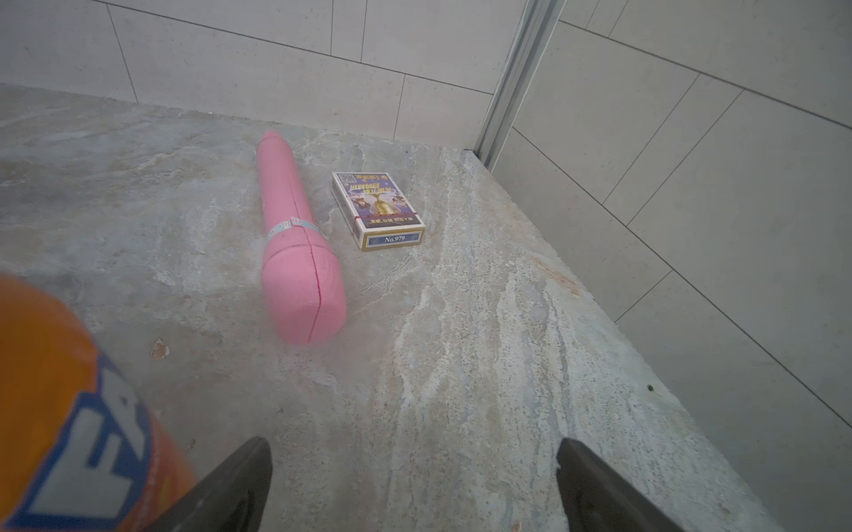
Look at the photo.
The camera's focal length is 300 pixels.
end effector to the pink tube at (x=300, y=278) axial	7.8 cm
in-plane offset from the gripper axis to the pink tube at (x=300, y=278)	6.1 cm left; 1.8 cm up
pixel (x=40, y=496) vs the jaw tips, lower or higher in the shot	lower
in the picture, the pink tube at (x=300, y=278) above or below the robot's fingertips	above
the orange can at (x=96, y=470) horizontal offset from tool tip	6.4 cm left
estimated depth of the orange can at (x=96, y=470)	6.0 cm
